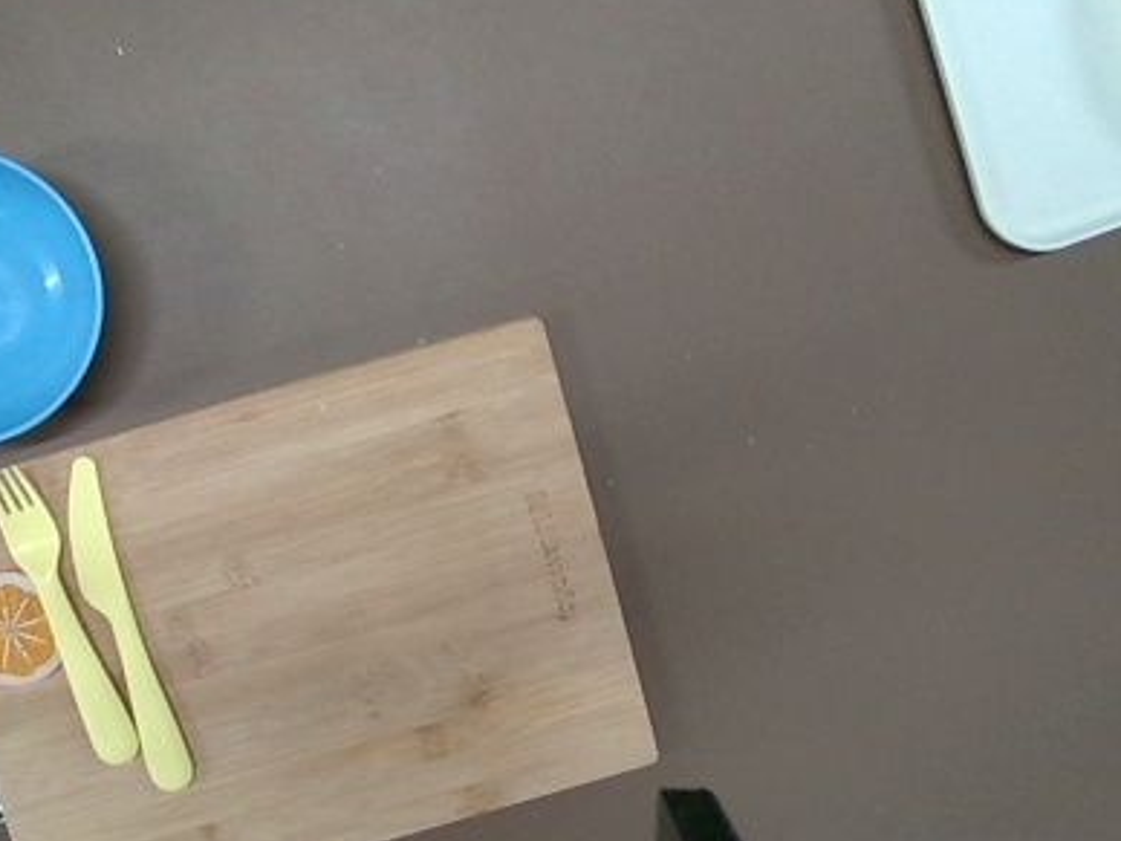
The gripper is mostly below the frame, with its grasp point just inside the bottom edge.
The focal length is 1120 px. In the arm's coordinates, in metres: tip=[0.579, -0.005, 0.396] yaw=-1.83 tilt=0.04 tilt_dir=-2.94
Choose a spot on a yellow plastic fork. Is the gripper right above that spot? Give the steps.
Yellow plastic fork: at (21, 510)
Spot straight below the gripper: (364, 420)
Offset right in the picture ~ -0.168 m
Offset up in the picture ~ -0.039 m
Picture right, in the arm's axes = (cos(yaw), sin(yaw)) = (cos(-1.83), sin(-1.83)) = (-0.256, -0.967)
Picture up, in the arm's axes = (-sin(yaw), cos(yaw)) = (0.967, -0.256)
Move = offset right * picture right + offset up * picture up = -0.168 * (-0.256, -0.967) + (-0.039) * (0.967, -0.256) = (0.005, 0.172) m
Target = tip + move = (0.579, -0.005) + (0.005, 0.172) = (0.584, 0.167) m
Length of the move = sqrt(0.005**2 + 0.172**2) = 0.172 m
Lined up (within 0.02 m)? 0.172 >= 0.02, so no
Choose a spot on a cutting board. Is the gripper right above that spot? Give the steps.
Cutting board: at (368, 565)
Spot straight below the gripper: (364, 420)
Offset right in the picture ~ 0.001 m
Offset up in the picture ~ -0.072 m
Picture right, in the arm's axes = (cos(yaw), sin(yaw)) = (cos(-1.83), sin(-1.83)) = (-0.256, -0.967)
Picture up, in the arm's axes = (-sin(yaw), cos(yaw)) = (0.967, -0.256)
Move = offset right * picture right + offset up * picture up = 0.001 * (-0.256, -0.967) + (-0.072) * (0.967, -0.256) = (-0.070, 0.017) m
Target = tip + move = (0.579, -0.005) + (-0.070, 0.017) = (0.509, 0.012) m
Length of the move = sqrt((-0.070)**2 + 0.017**2) = 0.072 m
Lined up (within 0.02 m)? 0.072 >= 0.02, so no
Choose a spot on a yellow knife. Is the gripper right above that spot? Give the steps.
Yellow knife: at (91, 538)
Spot straight below the gripper: (364, 420)
Offset right in the picture ~ -0.136 m
Offset up in the picture ~ -0.055 m
Picture right, in the arm's axes = (cos(yaw), sin(yaw)) = (cos(-1.83), sin(-1.83)) = (-0.256, -0.967)
Picture up, in the arm's axes = (-sin(yaw), cos(yaw)) = (0.967, -0.256)
Move = offset right * picture right + offset up * picture up = -0.136 * (-0.256, -0.967) + (-0.055) * (0.967, -0.256) = (-0.018, 0.146) m
Target = tip + move = (0.579, -0.005) + (-0.018, 0.146) = (0.561, 0.141) m
Length of the move = sqrt((-0.018)**2 + 0.146**2) = 0.147 m
Lined up (within 0.02 m)? 0.147 >= 0.02, so no
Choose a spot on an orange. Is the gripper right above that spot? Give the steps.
Orange: at (1, 631)
Spot straight below the gripper: (364, 420)
Offset right in the picture ~ -0.181 m
Offset up in the picture ~ -0.100 m
Picture right, in the arm's axes = (cos(yaw), sin(yaw)) = (cos(-1.83), sin(-1.83)) = (-0.256, -0.967)
Picture up, in the arm's axes = (-sin(yaw), cos(yaw)) = (0.967, -0.256)
Move = offset right * picture right + offset up * picture up = -0.181 * (-0.256, -0.967) + (-0.100) * (0.967, -0.256) = (-0.050, 0.201) m
Target = tip + move = (0.579, -0.005) + (-0.050, 0.201) = (0.529, 0.196) m
Length of the move = sqrt((-0.050)**2 + 0.201**2) = 0.207 m
Lined up (within 0.02 m)? 0.207 >= 0.02, so no
